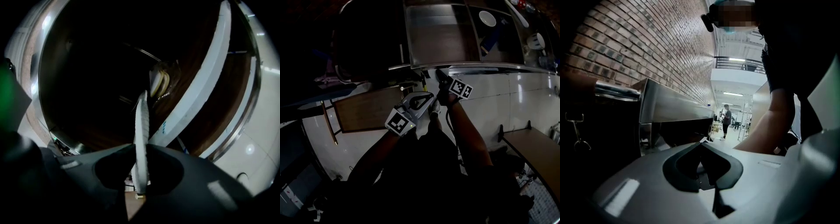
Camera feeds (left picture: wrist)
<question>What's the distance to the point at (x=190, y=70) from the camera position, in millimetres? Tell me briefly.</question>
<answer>Approximately 96 millimetres.</answer>
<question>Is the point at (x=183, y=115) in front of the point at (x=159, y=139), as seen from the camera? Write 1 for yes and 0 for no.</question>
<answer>1</answer>
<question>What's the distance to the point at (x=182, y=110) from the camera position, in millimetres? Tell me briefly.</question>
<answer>Approximately 89 millimetres.</answer>
